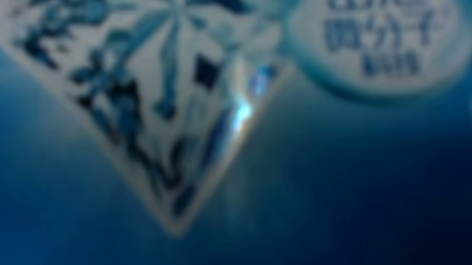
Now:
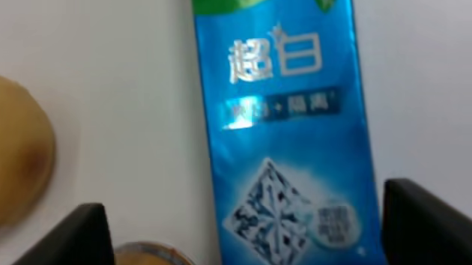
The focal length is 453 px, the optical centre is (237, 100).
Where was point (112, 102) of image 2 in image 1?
out of view
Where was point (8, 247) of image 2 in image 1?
out of view
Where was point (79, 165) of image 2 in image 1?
out of view
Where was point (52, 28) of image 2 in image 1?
out of view
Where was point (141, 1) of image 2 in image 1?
out of view
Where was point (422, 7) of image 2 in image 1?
out of view
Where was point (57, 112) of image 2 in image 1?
out of view
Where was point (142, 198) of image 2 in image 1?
out of view
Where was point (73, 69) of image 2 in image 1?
out of view
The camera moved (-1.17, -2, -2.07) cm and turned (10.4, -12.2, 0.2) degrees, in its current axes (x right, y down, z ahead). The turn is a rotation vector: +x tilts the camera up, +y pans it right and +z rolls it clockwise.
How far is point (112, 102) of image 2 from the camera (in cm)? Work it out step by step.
Match in image 1: out of view, so can't triangulate
Depth ~ 21.2 cm
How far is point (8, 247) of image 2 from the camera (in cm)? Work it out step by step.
Match in image 1: out of view, so can't triangulate
Depth ~ 21.6 cm
